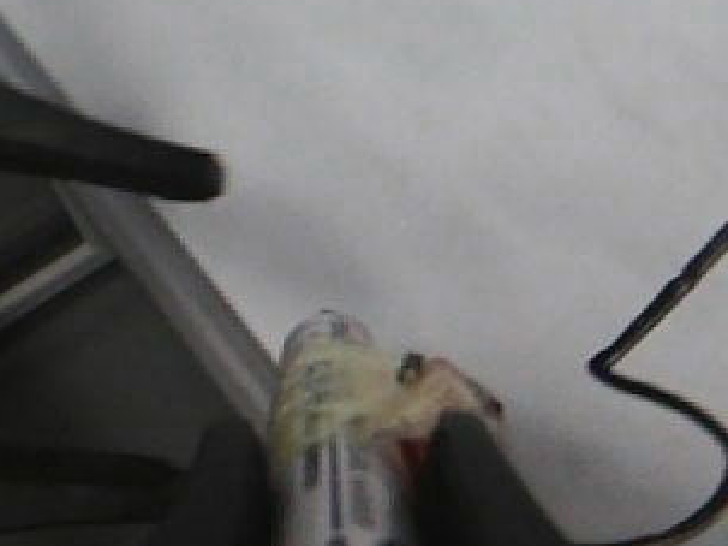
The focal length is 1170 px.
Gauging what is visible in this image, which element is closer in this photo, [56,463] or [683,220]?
[56,463]

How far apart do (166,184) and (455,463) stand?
95mm

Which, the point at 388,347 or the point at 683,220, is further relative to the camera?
the point at 388,347

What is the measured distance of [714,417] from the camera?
0.23 meters

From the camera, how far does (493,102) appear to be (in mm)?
251

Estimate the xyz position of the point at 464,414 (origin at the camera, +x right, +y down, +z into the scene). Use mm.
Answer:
(10, 14, 114)

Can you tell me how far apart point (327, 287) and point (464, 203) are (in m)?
0.05

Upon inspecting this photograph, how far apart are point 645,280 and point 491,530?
0.492ft

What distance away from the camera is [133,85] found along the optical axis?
33.4 cm

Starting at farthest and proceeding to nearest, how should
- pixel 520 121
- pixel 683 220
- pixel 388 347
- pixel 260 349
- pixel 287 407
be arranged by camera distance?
pixel 260 349 > pixel 388 347 > pixel 520 121 > pixel 683 220 > pixel 287 407

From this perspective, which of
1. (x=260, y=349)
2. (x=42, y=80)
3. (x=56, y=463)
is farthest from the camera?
(x=42, y=80)

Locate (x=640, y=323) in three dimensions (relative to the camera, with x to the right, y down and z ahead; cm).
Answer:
(5.5, 1.0, 23.5)

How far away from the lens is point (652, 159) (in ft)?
0.75

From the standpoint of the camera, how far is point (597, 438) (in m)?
0.24

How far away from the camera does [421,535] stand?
10.0 cm

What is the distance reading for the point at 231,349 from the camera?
312mm

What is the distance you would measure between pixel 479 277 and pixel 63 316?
1.14 m

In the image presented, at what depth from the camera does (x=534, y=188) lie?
0.25 m

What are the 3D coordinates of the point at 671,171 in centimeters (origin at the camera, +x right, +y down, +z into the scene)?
(5.9, -1.9, 22.6)

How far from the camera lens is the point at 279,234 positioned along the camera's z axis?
29.9cm

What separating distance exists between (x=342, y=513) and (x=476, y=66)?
0.17 metres

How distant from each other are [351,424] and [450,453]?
0.048 feet

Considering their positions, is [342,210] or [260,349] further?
[260,349]
